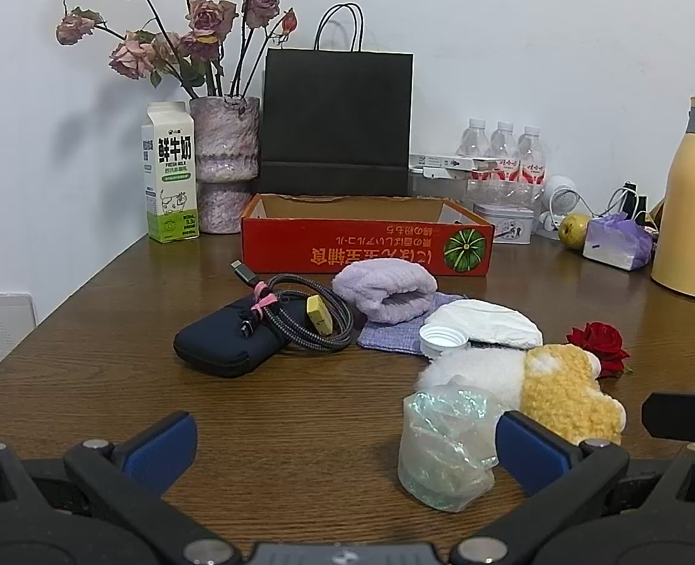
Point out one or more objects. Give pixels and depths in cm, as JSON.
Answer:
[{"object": "milk carton", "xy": [171, 174], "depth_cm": 71.2}]

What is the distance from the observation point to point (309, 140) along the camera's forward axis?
0.767 meters

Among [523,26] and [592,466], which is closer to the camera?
[592,466]

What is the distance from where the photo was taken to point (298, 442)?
0.899 ft

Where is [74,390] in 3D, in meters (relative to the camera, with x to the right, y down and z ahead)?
(-0.208, 0.080, 0.307)

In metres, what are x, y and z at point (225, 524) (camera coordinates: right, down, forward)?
(-0.061, 0.120, 0.206)

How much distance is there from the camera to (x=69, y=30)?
1.901 ft

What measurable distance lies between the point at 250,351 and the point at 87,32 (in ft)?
2.109

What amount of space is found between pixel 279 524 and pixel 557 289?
496mm

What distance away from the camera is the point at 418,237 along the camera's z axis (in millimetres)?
588

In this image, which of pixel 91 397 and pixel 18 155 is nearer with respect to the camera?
pixel 91 397

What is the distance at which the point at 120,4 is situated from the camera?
74.0 centimetres

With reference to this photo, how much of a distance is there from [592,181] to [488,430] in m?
0.924

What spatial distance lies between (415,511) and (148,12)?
94.6 cm

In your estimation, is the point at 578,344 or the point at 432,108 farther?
the point at 432,108

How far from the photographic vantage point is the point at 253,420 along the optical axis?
294 mm

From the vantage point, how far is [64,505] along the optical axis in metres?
0.080

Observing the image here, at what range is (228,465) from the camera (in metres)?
0.250
